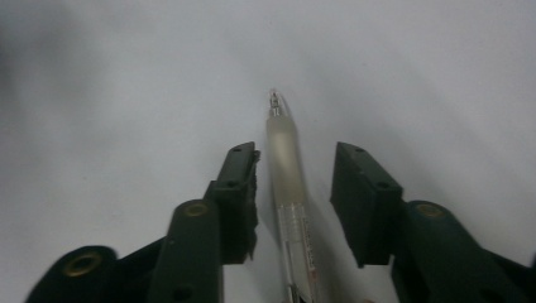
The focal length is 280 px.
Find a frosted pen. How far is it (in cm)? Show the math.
Location: (287, 178)
Endpoints: (275, 198), (305, 194)
Apparent span = sqrt((305 - 275)^2 + (198 - 194)^2) = 30 px
True span: about 1.3 cm
Depth = focal length * true span / apparent span = 280 * 1.3 / 30 = 12.1 cm
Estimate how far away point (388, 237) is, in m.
0.074
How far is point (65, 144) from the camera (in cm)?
13.7
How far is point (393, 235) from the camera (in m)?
0.072
